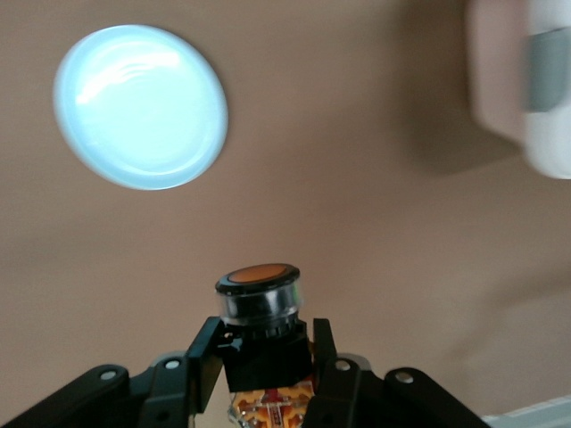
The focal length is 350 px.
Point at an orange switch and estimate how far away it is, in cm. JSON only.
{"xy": [261, 303], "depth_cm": 12.8}
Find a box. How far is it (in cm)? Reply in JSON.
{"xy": [500, 80], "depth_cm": 36.0}
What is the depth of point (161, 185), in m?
0.444
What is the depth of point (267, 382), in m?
0.129
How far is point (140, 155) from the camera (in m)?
0.431
